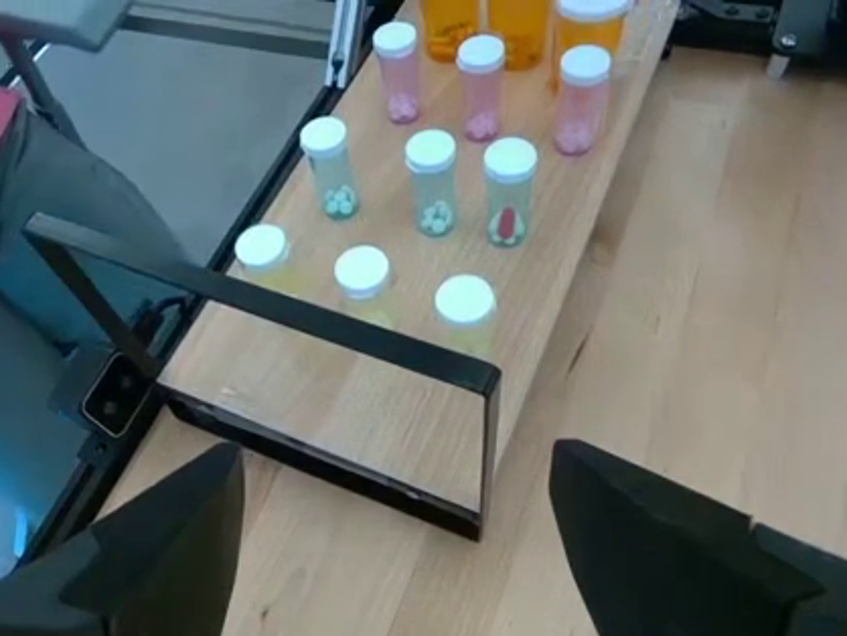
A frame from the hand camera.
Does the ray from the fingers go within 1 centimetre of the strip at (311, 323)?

no

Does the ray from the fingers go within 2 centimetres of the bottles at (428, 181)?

no

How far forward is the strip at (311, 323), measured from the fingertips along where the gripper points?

Approximately 0.116 metres.

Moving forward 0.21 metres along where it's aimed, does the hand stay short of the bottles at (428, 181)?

yes

